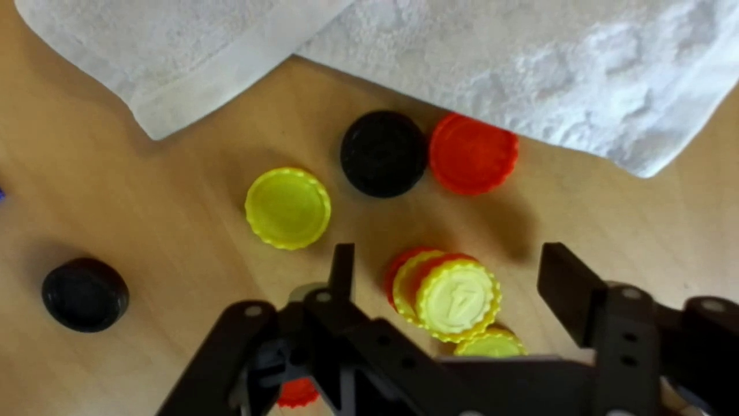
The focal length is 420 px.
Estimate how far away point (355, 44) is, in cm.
14.0
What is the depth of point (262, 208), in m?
0.160
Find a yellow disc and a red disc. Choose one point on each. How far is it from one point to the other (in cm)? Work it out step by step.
Yellow disc: pixel (288, 203), depth ~ 15.9 cm
Red disc: pixel (473, 151), depth ~ 15.1 cm
Difference across the image ~ 7.0 cm
Depth difference = 15.9 - 15.1 = 0.8 cm
Distance = sqrt(difference across the image**2 + depth difference**2) = sqrt(7.0**2 + 0.8**2) = 7.0 cm
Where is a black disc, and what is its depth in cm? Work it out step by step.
Position in the image: (383, 145)
Opposite edges: (340, 154), (426, 154)
Apparent size = 426 - 340 = 86 px
Physical size ~ 3.0 cm
Distance = focal length * physical size / apparent size = 420 * 3.0 / 86 = 14.7 cm
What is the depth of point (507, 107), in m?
0.134
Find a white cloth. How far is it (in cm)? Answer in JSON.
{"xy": [601, 75], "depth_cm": 12.4}
